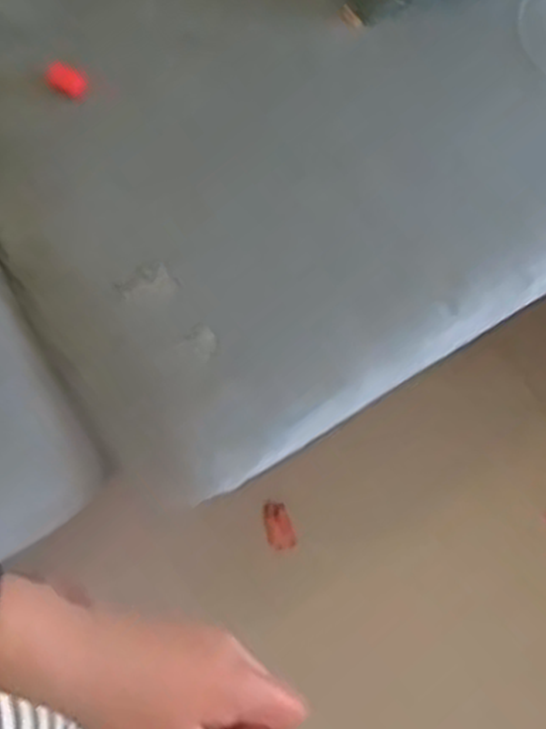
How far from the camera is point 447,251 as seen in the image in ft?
3.160

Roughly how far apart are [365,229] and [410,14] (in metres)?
0.282

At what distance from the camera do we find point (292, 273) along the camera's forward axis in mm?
941

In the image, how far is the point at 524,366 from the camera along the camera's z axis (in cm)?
157.9

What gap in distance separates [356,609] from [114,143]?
891 mm

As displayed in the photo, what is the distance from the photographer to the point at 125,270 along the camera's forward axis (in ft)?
3.083

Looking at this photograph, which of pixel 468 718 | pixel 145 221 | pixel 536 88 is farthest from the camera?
pixel 468 718

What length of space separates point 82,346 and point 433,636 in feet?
2.721

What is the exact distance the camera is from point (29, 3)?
1.021m

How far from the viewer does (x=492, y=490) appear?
1567 mm

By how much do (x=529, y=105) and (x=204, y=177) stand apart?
0.373 metres

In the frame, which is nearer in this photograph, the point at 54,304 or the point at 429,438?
the point at 54,304

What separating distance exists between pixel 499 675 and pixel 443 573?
0.157 metres

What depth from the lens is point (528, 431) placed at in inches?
61.86

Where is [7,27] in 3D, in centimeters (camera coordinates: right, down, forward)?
(-30.3, -38.5, 101.9)

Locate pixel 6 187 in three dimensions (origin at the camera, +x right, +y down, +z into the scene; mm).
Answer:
(-285, -188, 969)

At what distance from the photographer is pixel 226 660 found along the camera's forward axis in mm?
445

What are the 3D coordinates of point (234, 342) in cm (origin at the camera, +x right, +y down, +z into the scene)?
(-3.9, -2.3, 93.9)

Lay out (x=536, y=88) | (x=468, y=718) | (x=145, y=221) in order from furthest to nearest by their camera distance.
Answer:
(x=468, y=718), (x=536, y=88), (x=145, y=221)

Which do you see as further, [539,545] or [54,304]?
[539,545]

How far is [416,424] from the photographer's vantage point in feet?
5.226

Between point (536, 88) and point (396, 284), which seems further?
point (536, 88)

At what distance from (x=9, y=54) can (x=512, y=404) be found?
3.188 feet
